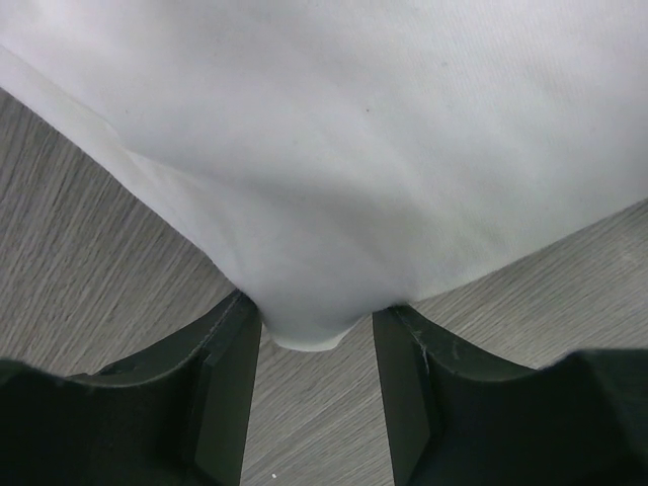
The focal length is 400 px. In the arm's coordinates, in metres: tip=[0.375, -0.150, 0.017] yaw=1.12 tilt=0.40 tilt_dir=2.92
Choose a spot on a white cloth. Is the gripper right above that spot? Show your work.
White cloth: at (360, 156)
Spot straight below the gripper: (316, 293)
Error right in the picture ≈ 0.014 m
Error up in the picture ≈ 0.057 m
Picture right, in the arm's axes = (cos(yaw), sin(yaw)) = (cos(1.12), sin(1.12)) = (0.436, 0.900)
Picture up, in the arm's axes = (-sin(yaw), cos(yaw)) = (-0.900, 0.436)
Move = error right × picture right + error up × picture up = 0.014 × (0.436, 0.900) + 0.057 × (-0.900, 0.436) = (-0.045, 0.037) m
New position = tip + move = (0.375, -0.150) + (-0.045, 0.037) = (0.330, -0.113) m
Length of the move = √((-0.045)² + 0.037²) = 0.058 m
Lined up (within 0.02 m)? 0.058 ≥ 0.02, so no
